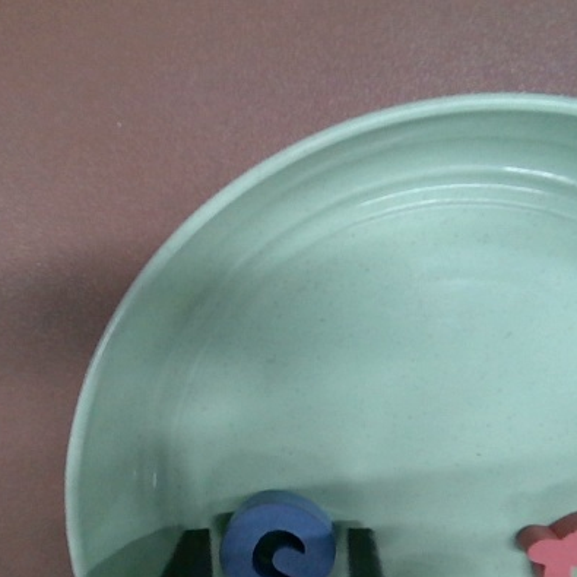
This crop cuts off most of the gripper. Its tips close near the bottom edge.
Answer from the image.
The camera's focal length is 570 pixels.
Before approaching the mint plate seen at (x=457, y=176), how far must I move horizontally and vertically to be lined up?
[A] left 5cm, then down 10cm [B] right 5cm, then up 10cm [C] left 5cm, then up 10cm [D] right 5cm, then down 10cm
[B]
